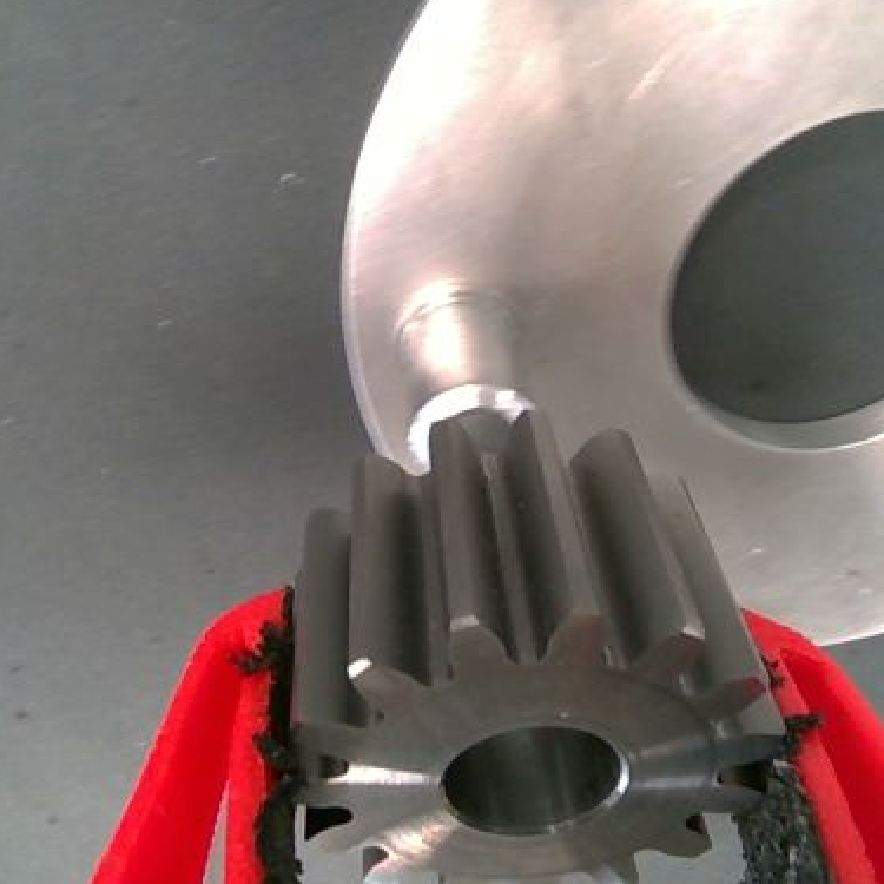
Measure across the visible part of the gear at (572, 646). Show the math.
Real span ≈ 3.7 cm
Edges: (295, 683), (743, 624)
Span in pixels = √((743 - 295)² + (683 - 624)²) = 452 px
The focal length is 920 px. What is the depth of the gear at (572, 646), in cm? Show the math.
Distance from the camera = focal length · real span / span in pixels = 920 · 3.7 / 452 = 7.5 cm
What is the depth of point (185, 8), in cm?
10.9
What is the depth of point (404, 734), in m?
0.073
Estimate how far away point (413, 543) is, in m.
0.081
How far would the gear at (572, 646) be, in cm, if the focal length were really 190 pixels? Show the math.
Distance from the camera = focal length · real span / span in pixels = 190 · 3.7 / 452 = 1.6 cm
